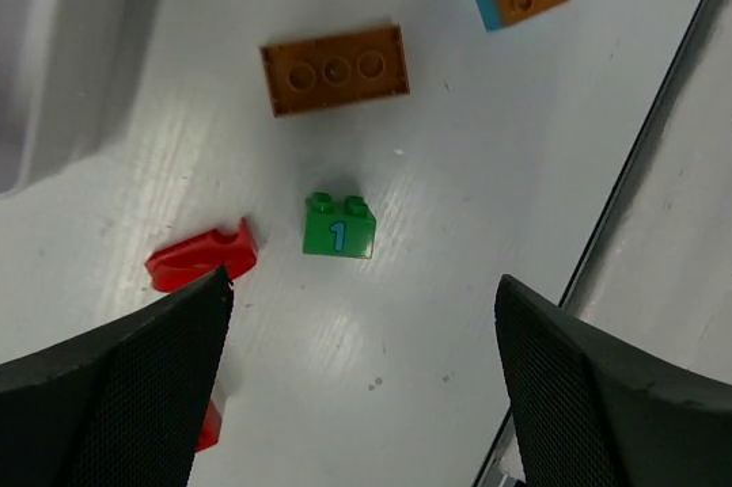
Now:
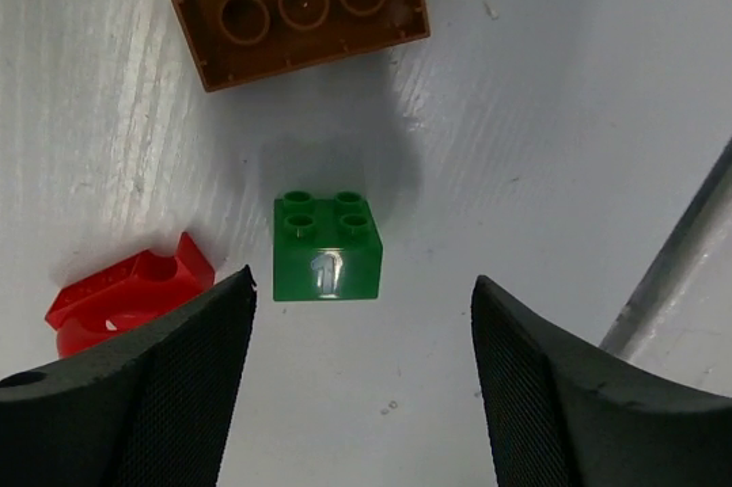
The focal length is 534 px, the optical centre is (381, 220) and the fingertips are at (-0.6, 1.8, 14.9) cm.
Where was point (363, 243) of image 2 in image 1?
[363, 218]
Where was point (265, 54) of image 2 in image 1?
[311, 98]
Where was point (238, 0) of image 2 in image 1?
[299, 67]
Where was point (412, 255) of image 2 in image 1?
[396, 251]
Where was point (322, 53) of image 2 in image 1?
[345, 100]
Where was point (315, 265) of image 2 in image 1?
[334, 228]
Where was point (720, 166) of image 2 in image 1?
[611, 201]
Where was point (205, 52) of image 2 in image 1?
[277, 94]
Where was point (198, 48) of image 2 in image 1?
[273, 91]
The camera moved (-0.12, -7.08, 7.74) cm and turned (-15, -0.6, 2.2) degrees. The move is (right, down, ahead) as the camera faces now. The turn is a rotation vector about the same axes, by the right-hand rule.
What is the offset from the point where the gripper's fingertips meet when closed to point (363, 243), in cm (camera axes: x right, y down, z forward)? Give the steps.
Match in image 1: (363, 218)
Lens distortion: small
Without the rotation = (363, 218) rotated by (15, 0.6, -2.2) degrees = (365, 75)
Shift in y = 75 - 243 = -168 px
Pixels from centre = 75 - 220 = -145 px
Depth = (focal length * move down - pixels from centre * move ahead) / shift = (534 * (-7.08) - (-145) * 7.74) / (-168) = (-3780.72 - (-1122.3)) / (-168) = -2658.42 / (-168) = 15.8 cm
Right of the camera = (x - centre x) * depth / focal length = (363 - 381) * 15.8 / 534 = -0.5 cm
Down from the camera = (y - centre y) * depth / focal length = (243 - 220) * 15.8 / 534 = 0.7 cm
From the fingertips = (right, down, depth) - fingertips = (-0.5, 0.7, 15.8) - (-0.6, 1.8, 14.9) = (0.1, -1.1, 0.9) cm
If I closed now, would that point be between the fingertips? maybe
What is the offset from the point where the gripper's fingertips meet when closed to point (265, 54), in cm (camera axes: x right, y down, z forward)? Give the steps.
Match in image 1: (311, 98)
Lens distortion: small
Without the rotation = (311, 98) rotated by (15, 0.6, -2.2) degrees = (302, -59)
Shift in y = -59 - 54 = -113 px
Pixels from centre = -59 - 220 = -279 px
Depth = (focal length * move down - pixels from centre * move ahead) / shift = (534 * (-7.08) - (-279) * 7.74) / (-113) = (-3780.72 - (-2159.46)) / (-113) = -1621.26 / (-113) = 14.3 cm
Right of the camera = (x - centre x) * depth / focal length = (265 - 381) * 14.3 / 534 = -3.1 cm
Down from the camera = (y - centre y) * depth / focal length = (54 - 220) * 14.3 / 534 = -4.4 cm
From the fingertips = (right, down, depth) - fingertips = (-3.1, -4.4, 14.3) - (-0.6, 1.8, 14.9) = (-2.5, -6.2, -0.6) cm
If I closed now, would that point be between the fingertips? no
